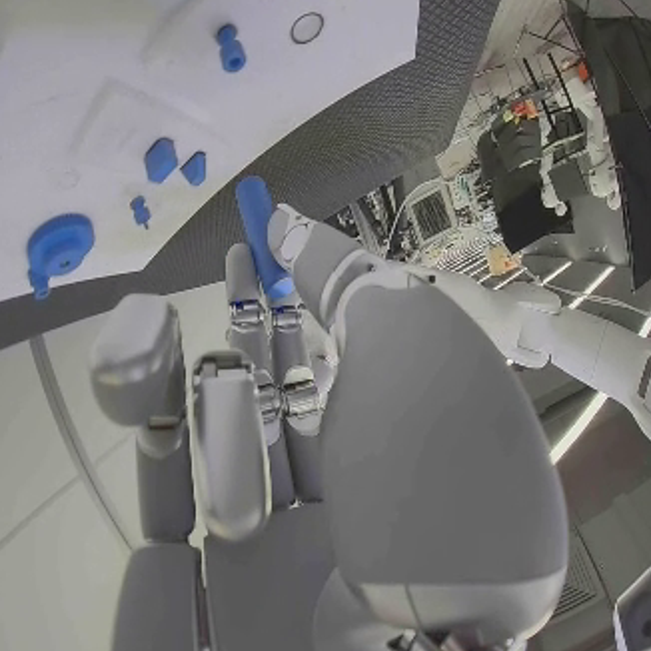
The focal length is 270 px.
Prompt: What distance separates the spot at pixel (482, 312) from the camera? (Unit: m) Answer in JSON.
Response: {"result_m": 0.333}

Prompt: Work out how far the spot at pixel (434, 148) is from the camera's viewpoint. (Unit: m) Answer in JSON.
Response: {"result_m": 0.502}

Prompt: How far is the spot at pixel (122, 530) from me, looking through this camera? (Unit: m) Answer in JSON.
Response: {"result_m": 0.771}

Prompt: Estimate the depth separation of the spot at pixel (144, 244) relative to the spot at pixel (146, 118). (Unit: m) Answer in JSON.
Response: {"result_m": 0.147}

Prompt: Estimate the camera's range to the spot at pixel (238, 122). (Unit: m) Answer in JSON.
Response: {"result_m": 0.196}

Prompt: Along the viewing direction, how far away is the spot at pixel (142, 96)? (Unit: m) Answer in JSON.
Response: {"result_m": 0.120}

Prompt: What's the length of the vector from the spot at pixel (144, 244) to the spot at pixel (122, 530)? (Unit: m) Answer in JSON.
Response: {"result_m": 1.042}

